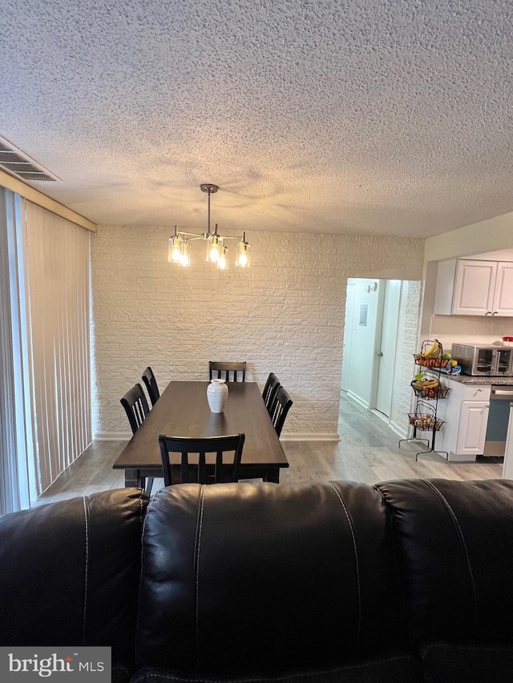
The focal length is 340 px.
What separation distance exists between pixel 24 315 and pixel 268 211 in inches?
81.0

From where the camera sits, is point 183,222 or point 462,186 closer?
point 462,186

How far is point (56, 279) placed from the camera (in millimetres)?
2877

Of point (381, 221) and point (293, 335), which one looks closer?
point (381, 221)

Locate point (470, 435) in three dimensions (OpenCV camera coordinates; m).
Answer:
(2.18, 0.96, 3.42)

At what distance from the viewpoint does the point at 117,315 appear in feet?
12.1

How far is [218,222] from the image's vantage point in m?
3.41

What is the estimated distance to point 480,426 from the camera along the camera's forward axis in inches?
134

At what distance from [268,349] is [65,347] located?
205cm

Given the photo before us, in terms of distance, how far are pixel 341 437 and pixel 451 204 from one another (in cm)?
272

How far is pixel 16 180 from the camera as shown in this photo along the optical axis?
87.2 inches

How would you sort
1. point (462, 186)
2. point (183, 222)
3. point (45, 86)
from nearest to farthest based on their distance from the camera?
point (45, 86) < point (462, 186) < point (183, 222)

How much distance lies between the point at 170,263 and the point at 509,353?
3.75m

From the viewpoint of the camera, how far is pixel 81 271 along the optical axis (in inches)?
133

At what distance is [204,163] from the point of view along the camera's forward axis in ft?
6.14

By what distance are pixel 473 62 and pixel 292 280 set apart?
9.13ft

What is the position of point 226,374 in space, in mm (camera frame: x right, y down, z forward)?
(-339, 370, 3781)

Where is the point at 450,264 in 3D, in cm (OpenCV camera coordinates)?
(212, -84, 365)

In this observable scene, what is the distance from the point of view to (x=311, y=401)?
13.0 feet

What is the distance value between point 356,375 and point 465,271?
8.57ft

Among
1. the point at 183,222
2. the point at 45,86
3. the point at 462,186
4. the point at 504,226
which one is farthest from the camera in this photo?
the point at 183,222

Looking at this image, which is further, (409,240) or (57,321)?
(409,240)

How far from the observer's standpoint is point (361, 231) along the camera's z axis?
355 cm
